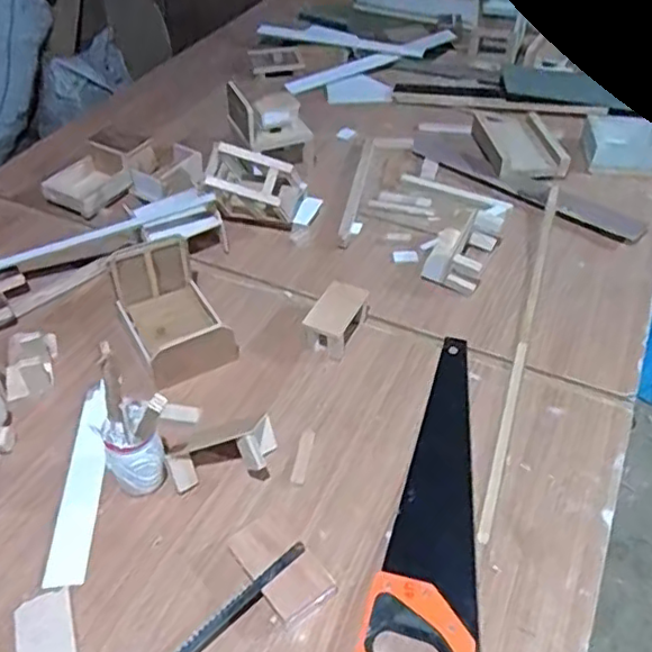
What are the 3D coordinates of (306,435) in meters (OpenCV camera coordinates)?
(-0.025, 0.140, 0.858)

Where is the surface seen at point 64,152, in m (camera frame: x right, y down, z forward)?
(-0.499, -0.332, 1.285)

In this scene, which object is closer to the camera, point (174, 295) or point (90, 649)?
point (90, 649)

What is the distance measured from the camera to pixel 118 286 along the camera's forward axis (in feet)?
3.199

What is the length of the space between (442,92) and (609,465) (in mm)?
1011

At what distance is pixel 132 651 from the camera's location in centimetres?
67.1

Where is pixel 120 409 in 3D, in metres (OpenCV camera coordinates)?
(-0.224, 0.092, 0.737)

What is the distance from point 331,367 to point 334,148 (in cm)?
57.3

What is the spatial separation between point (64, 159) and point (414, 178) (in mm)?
663

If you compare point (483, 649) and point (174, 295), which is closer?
point (483, 649)

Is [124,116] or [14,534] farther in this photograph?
[124,116]

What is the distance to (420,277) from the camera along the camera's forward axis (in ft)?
3.523

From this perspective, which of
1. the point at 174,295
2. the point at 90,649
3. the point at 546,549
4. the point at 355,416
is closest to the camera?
the point at 90,649

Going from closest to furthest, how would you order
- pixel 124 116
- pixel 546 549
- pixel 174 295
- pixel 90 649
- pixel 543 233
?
1. pixel 90 649
2. pixel 546 549
3. pixel 174 295
4. pixel 543 233
5. pixel 124 116

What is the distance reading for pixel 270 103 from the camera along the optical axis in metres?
1.230

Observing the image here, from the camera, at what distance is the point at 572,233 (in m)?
1.153

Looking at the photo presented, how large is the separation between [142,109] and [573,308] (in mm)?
999

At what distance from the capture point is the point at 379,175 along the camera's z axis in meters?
1.282

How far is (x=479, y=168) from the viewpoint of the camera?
4.202ft

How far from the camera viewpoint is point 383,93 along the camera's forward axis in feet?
5.080

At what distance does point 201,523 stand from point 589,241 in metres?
0.788

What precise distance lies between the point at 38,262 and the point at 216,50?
933 mm

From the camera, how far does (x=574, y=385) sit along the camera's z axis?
0.926 metres
